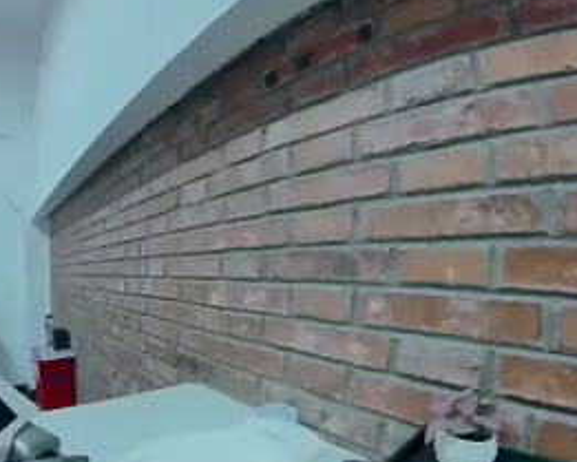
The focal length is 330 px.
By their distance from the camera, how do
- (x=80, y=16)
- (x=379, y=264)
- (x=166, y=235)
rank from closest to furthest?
1. (x=379, y=264)
2. (x=166, y=235)
3. (x=80, y=16)

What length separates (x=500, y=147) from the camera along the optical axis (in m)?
0.37

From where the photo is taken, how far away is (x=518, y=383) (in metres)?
0.32

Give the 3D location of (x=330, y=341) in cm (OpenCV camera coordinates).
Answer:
(6.6, 16.2, 48.3)

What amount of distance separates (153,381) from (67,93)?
1.26 m

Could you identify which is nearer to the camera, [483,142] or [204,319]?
[483,142]

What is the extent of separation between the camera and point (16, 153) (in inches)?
79.87

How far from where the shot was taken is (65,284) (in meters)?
1.67

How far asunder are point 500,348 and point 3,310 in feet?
8.92

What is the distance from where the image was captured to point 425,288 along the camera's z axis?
1.333 feet

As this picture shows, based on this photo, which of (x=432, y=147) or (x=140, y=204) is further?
(x=140, y=204)

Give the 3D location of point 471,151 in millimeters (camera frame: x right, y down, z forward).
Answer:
(215, -96, 387)

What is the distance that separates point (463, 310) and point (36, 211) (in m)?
2.27

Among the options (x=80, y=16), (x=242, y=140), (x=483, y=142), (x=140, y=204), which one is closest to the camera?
(x=483, y=142)

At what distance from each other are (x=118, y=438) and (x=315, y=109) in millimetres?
606

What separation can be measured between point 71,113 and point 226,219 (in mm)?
967

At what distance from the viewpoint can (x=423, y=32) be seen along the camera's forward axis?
1.411 feet

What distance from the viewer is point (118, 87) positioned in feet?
2.56

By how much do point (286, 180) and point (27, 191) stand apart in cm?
244.5

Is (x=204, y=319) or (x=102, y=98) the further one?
(x=102, y=98)

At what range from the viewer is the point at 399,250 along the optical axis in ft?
1.43

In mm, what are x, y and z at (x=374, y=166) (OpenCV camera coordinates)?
(118, -88, 468)

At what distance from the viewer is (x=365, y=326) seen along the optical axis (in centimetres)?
45.1
